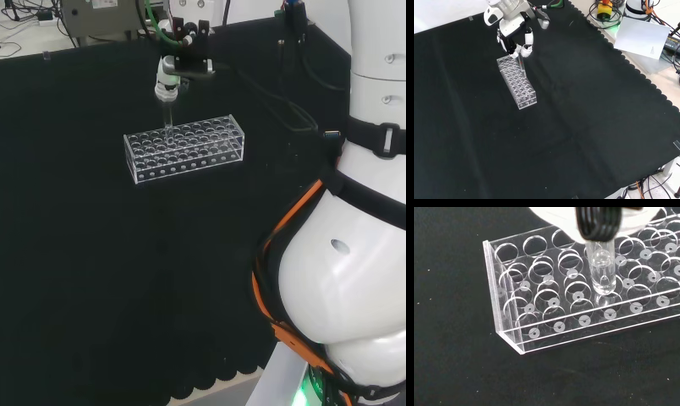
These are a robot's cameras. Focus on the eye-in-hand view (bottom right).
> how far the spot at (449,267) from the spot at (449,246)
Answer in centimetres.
Approximately 2.5 cm
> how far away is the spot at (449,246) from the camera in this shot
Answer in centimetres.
Approximately 36.9 cm
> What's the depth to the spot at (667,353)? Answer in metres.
Approximately 0.299 m
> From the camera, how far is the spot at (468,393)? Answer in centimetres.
Approximately 31.2 cm
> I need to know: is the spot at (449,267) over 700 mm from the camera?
No
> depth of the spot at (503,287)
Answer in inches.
Approximately 11.0 in
